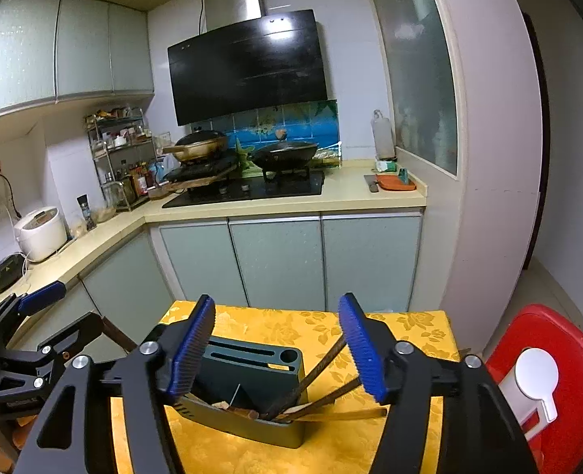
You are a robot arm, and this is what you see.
depth to the point at (273,441) (centimetres): 24.9
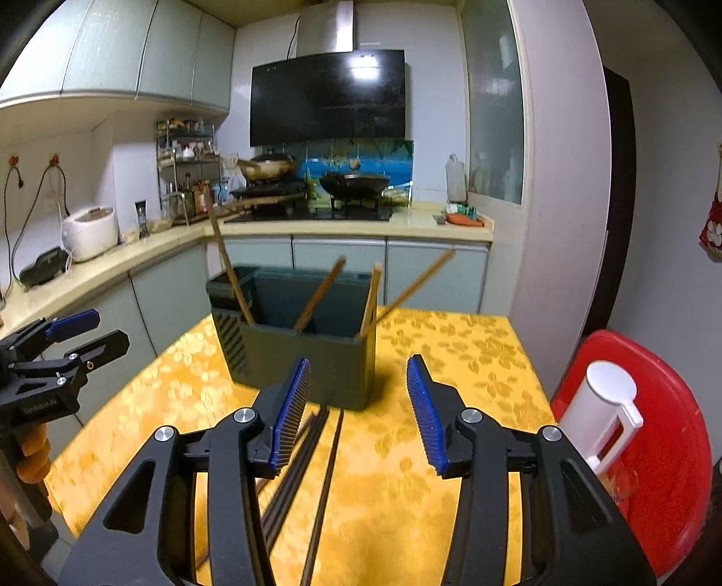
depth to the point at (401,354) (centimetres): 45.5
